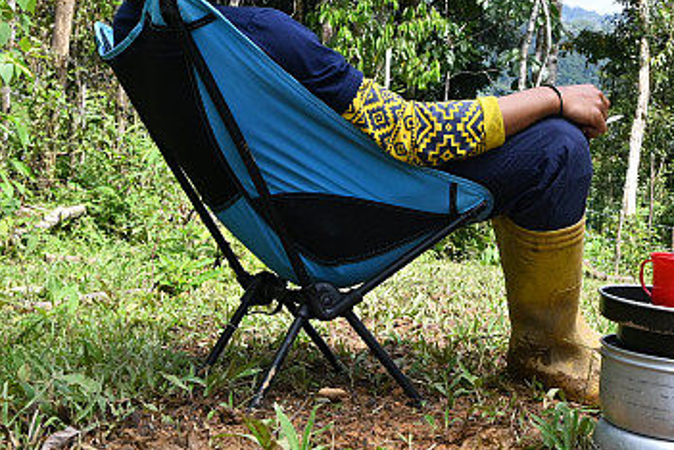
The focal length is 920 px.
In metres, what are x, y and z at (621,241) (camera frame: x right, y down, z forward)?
(3.64, 0.22, 11.52)

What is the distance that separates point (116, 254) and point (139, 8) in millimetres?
3376

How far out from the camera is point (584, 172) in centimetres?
222

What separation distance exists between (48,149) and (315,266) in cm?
455

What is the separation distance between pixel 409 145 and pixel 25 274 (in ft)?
9.95

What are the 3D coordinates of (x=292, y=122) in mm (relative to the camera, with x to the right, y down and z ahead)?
(-96, -233, 2091)

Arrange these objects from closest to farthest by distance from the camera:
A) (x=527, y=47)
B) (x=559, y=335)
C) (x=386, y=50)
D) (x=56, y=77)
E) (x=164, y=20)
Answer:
(x=164, y=20) < (x=559, y=335) < (x=56, y=77) < (x=386, y=50) < (x=527, y=47)

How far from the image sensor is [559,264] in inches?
91.7

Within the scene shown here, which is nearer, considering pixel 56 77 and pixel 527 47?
pixel 56 77

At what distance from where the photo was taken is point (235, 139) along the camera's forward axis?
6.84ft

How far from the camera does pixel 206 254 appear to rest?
17.6 ft

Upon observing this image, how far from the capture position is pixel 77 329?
3282 millimetres

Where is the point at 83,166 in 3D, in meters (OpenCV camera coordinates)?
(-1.69, -0.41, 6.50)

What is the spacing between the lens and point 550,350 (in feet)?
8.24

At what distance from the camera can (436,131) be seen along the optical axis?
211 centimetres

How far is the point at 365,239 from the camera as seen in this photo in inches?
89.8

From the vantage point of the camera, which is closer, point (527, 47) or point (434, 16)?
point (434, 16)

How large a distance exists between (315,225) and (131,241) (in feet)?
13.0

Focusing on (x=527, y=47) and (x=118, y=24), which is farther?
(x=527, y=47)

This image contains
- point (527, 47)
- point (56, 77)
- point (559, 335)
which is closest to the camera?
point (559, 335)

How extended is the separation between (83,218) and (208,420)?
162 inches

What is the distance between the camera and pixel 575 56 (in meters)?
21.5

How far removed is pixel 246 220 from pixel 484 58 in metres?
14.9
